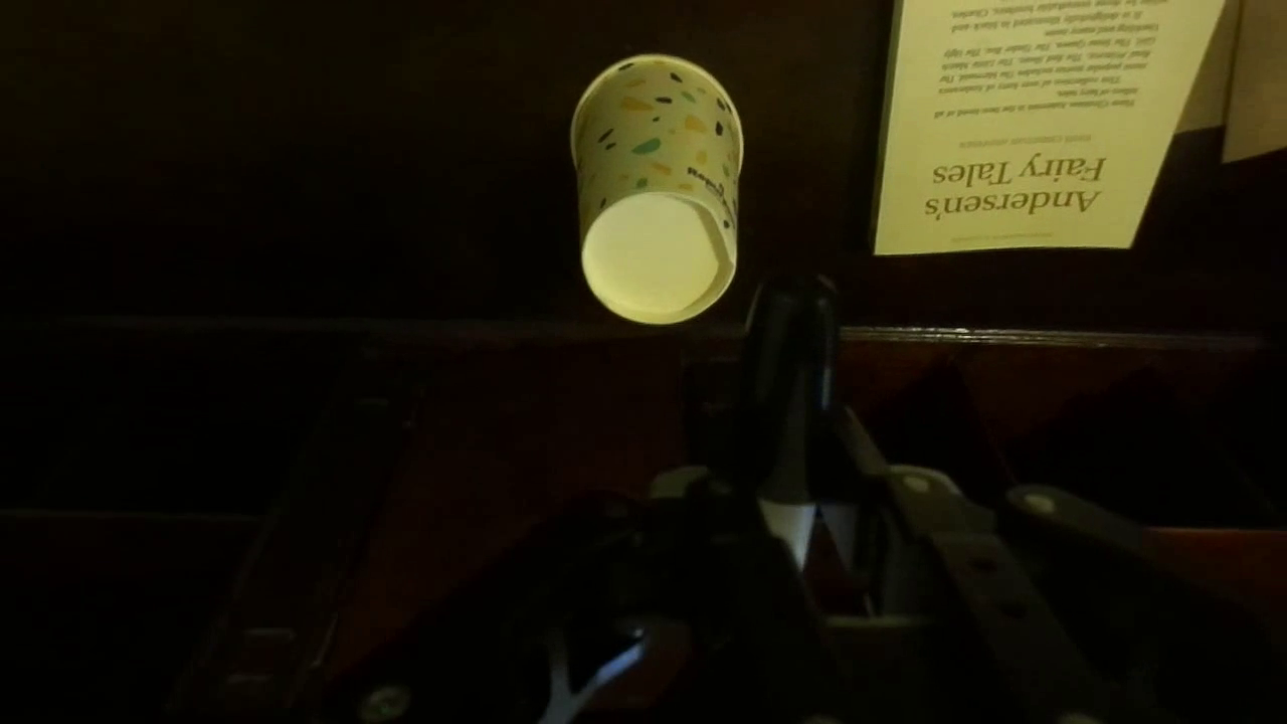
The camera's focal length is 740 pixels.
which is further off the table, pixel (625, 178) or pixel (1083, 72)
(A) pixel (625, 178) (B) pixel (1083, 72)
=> A
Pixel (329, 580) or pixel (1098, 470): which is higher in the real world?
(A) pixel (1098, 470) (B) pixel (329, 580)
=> B
